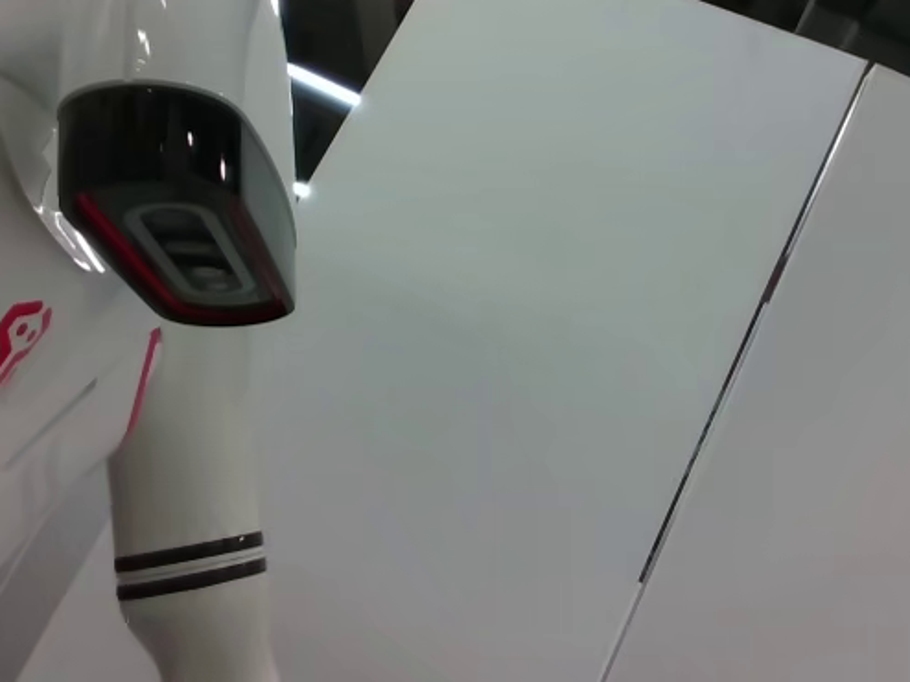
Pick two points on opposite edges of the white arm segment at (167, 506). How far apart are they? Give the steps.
True size ~ 6.4 cm
Edges: (113, 511), (256, 500)
Size in the image = sqrt((256 - 113)**2 + (511 - 500)**2) = 143 px
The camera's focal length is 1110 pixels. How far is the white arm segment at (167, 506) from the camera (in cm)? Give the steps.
Distance = focal length * true size / size in the image = 1110 * 6.4 / 143 = 49.7 cm
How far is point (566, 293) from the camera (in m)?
0.925
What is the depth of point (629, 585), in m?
0.851
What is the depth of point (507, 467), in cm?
88.1
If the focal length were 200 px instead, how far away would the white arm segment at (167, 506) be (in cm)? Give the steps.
Distance = focal length * true size / size in the image = 200 * 6.4 / 143 = 9.0 cm
